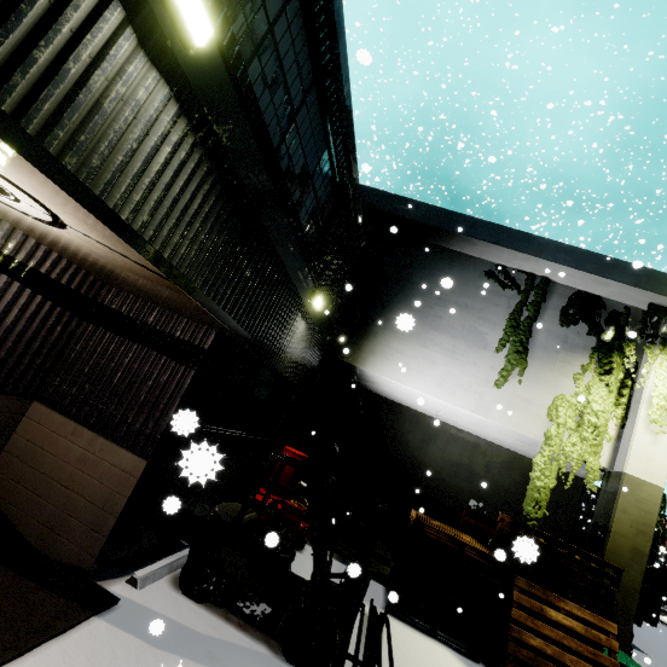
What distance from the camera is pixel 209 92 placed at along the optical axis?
3.70 meters

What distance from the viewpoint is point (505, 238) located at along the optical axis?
11973mm

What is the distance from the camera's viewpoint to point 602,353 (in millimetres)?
11446

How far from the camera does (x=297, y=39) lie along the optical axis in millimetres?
4936

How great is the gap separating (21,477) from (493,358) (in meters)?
11.4

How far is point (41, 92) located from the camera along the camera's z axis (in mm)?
2431

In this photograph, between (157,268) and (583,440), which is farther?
(583,440)

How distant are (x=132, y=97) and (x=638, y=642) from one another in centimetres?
2851

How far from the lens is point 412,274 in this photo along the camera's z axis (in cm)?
1308

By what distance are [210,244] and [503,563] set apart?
842 cm

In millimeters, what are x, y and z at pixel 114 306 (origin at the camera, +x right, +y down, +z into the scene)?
(-3238, -401, 5734)

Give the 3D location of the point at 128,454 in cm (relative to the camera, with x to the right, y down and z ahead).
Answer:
(-266, 158, 502)

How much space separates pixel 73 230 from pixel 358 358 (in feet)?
32.3

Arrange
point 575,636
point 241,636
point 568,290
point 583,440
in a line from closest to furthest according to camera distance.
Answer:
1. point 241,636
2. point 575,636
3. point 583,440
4. point 568,290

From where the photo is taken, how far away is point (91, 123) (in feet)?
9.12

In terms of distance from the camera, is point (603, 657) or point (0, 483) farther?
point (603, 657)

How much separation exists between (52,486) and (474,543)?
27.3ft

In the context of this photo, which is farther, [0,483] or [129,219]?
[0,483]

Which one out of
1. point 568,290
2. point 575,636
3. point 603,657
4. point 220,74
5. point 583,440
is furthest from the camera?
point 568,290

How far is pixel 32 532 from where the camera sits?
487 centimetres

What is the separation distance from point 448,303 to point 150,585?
10.6 meters

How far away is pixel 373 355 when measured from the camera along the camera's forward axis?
12.4 metres

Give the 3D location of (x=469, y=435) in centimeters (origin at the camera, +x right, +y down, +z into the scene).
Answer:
(532, 399, 1504)
